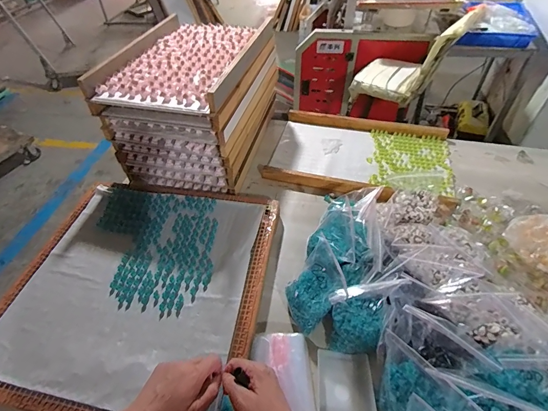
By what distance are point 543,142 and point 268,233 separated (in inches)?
69.42

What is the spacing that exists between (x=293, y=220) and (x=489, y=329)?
1.672 ft

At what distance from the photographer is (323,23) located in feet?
6.617

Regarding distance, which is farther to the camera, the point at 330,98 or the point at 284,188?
the point at 330,98

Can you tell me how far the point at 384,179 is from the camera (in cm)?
104.8

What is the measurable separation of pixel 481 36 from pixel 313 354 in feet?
5.635

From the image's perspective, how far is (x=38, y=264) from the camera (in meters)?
0.758

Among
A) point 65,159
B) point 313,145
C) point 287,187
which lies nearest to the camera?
point 287,187

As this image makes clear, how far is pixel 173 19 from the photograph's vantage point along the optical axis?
44.63 inches

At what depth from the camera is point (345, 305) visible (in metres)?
0.679

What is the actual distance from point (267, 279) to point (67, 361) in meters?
0.462

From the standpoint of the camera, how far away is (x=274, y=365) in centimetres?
64.2

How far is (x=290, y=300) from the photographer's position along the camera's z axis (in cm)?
73.1

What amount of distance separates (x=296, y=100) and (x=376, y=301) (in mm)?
1623

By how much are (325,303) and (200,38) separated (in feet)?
3.073

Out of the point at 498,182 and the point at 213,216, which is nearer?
the point at 213,216

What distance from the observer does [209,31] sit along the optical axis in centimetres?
111.3

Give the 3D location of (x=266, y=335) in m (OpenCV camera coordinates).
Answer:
(-0.018, 0.280, 0.698)

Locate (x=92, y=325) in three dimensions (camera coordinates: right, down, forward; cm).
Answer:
(-39.8, 26.4, 67.7)

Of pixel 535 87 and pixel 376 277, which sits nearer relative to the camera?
pixel 376 277

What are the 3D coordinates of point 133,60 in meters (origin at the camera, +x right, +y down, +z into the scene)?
(-0.430, -0.445, 0.944)

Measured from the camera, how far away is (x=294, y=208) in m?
0.993

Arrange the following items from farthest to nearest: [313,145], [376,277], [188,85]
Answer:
[313,145], [188,85], [376,277]
